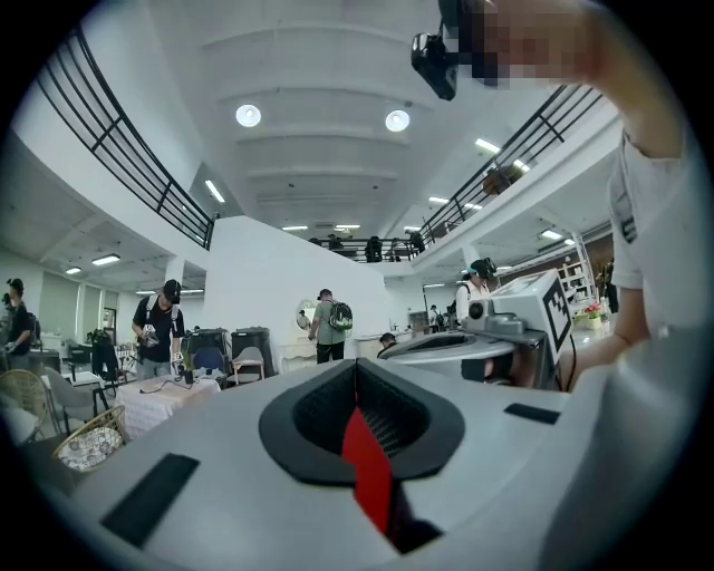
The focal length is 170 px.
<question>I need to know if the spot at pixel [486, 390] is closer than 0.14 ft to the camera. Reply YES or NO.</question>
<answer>NO</answer>
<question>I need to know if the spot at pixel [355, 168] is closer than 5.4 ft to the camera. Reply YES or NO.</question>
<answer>NO</answer>
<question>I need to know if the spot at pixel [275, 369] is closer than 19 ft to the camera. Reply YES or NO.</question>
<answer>YES</answer>
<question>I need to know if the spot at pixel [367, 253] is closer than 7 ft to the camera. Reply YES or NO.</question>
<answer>NO</answer>
